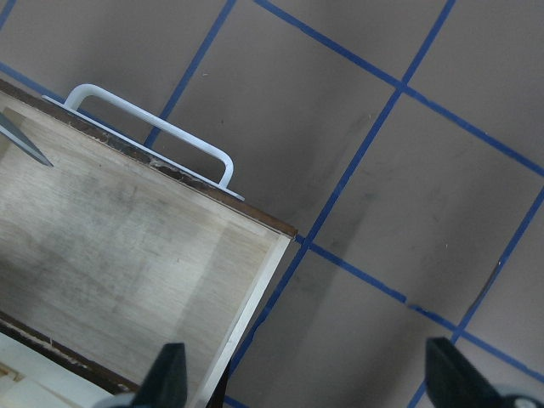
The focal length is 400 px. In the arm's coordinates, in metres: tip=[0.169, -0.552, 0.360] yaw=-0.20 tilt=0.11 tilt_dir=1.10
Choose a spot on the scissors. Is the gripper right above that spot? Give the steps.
Scissors: at (8, 129)
Spot straight below the gripper: (278, 249)
Error right in the image ≈ -0.212 m
Error up in the image ≈ 0.122 m
Image right, in the arm's axes = (cos(yaw), sin(yaw)) = (cos(-0.20), sin(-0.20)) = (0.980, -0.199)
Image up, in the arm's axes = (-sin(yaw), cos(yaw)) = (0.199, 0.980)
Move = error right × image right + error up × image up = -0.212 × (0.980, -0.199) + 0.122 × (0.199, 0.980) = (-0.183, 0.162) m
Goal = tip + move = (0.169, -0.552) + (-0.183, 0.162) = (-0.014, -0.390) m
Length of the move = √((-0.183)² + 0.162²) = 0.244 m
Lined up (within 0.02 m)? 0.244 ≥ 0.02, so no
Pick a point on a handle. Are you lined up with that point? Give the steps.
Handle: at (82, 91)
Spot straight below the gripper: (278, 249)
Error right in the image ≈ -0.179 m
Error up in the image ≈ 0.167 m
Image right, in the arm's axes = (cos(yaw), sin(yaw)) = (cos(-0.20), sin(-0.20)) = (0.980, -0.199)
Image up, in the arm's axes = (-sin(yaw), cos(yaw)) = (0.199, 0.980)
Move = error right × image right + error up × image up = -0.179 × (0.980, -0.199) + 0.167 × (0.199, 0.980) = (-0.142, 0.199) m
Goal = tip + move = (0.169, -0.552) + (-0.142, 0.199) = (0.027, -0.353) m
Length of the move = √((-0.142)² + 0.199²) = 0.244 m
Lined up (within 0.02 m)? 0.244 ≥ 0.02, so no
